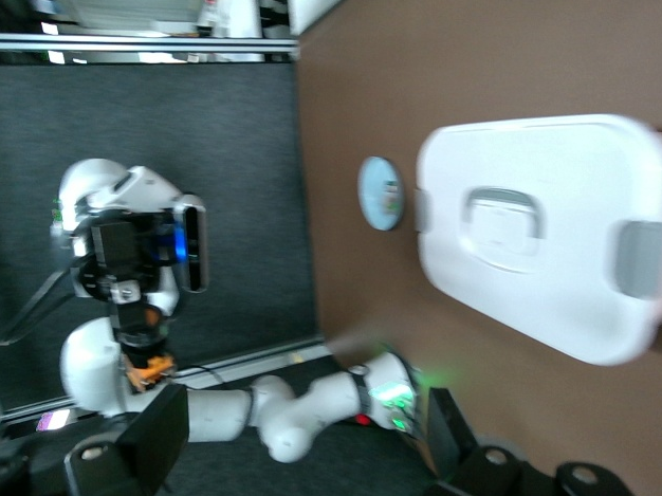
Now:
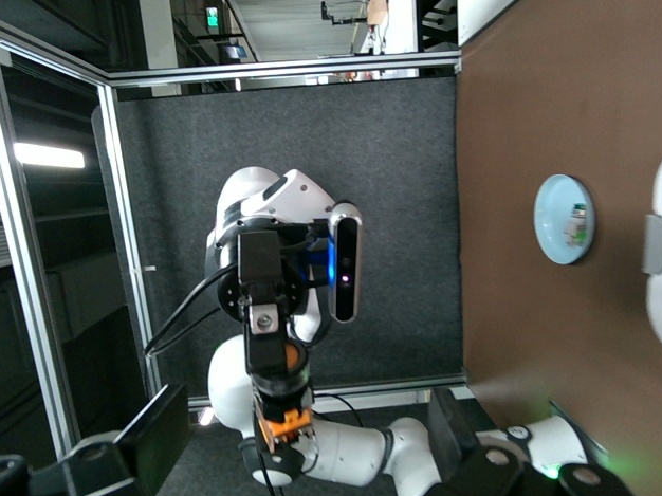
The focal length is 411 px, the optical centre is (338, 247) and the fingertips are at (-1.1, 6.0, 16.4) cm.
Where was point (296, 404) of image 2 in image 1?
[159, 353]
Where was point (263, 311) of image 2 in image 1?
[125, 286]
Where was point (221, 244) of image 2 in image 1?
[76, 235]
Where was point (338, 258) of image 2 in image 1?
[188, 240]
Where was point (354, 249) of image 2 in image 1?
[197, 231]
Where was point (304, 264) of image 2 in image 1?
[155, 247]
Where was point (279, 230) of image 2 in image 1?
[132, 220]
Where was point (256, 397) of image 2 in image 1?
[122, 353]
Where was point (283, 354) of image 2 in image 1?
[143, 315]
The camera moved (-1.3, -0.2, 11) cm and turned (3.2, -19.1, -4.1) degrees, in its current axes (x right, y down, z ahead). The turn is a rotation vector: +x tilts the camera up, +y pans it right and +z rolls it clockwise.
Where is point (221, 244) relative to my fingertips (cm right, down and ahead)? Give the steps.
In image 1: (76, 235)
Lens distortion: small, but the shift is too small to rely on once the turn is undone
Estimated depth ≈ 37.2 cm
Right of the camera = (x - centre x) × depth / focal length = (221 - 338) × 37.2 / 411 = -10.6 cm
Down from the camera = (y - centre y) × depth / focal length = (244 - 247) × 37.2 / 411 = -0.3 cm
Offset = (right, down, depth) - fingertips = (-10.6, -0.3, 37.2) - (-1.1, 6.0, 16.4) = (-9.5, -6.3, 20.8) cm
Is that point where the fingertips would close? no
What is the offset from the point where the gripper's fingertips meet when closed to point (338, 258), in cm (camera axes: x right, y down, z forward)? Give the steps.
In image 1: (188, 240)
Lens distortion: small
With the camera's turn undone = (188, 240) rotated by (-3.2, 19.1, 4.1) degrees = (331, 258)
Parallax in x = 331 - 338 = -7 px, too small to triangulate
Estimated depth ≈ 35.5 cm
Right of the camera = (x - centre x) × depth / focal length = (338 - 338) × 35.5 / 411 = 0.0 cm
Down from the camera = (y - centre y) × depth / focal length = (258 - 247) × 35.5 / 411 = 1.0 cm
Offset = (right, down, depth) - fingertips = (0.0, 1.0, 35.5) - (-1.1, 6.0, 16.4) = (1.1, -5.0, 19.1) cm
Is that point where the fingertips would close? no
